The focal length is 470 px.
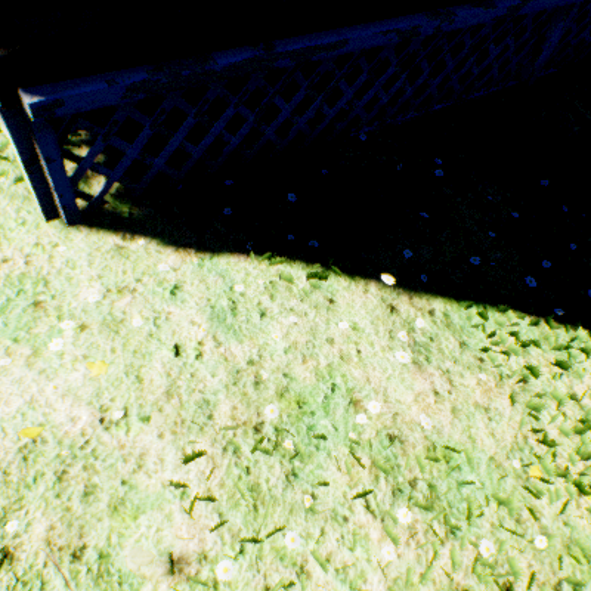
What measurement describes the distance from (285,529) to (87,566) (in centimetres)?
90

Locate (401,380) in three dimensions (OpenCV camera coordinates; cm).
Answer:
(65, 53, 281)

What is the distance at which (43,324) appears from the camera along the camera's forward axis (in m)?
2.75

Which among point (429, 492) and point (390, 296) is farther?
point (390, 296)

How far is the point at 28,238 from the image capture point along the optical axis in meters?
3.16

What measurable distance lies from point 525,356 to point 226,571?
2354 mm

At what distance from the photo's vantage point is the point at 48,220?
10.6 ft

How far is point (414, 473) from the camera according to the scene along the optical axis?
8.04ft

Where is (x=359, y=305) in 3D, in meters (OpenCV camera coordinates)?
(0.43, 0.08, 3.13)

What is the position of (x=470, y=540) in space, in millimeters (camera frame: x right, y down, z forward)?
(907, 1265, 2250)

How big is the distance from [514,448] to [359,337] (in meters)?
1.15

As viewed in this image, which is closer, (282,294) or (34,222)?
(282,294)

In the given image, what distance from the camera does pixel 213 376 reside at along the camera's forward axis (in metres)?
2.64

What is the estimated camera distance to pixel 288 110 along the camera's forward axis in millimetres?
3762

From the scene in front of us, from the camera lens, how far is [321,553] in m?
2.15

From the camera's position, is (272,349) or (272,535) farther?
(272,349)

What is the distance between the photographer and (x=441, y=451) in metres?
2.56

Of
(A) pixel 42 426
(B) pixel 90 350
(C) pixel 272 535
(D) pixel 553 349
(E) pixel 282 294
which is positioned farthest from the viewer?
(D) pixel 553 349

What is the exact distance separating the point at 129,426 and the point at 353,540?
1.28 metres

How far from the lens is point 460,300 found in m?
3.38

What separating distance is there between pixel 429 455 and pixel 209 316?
1505 mm

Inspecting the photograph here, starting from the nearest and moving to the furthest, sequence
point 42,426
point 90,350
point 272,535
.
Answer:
point 272,535
point 42,426
point 90,350

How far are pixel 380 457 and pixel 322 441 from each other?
33 cm
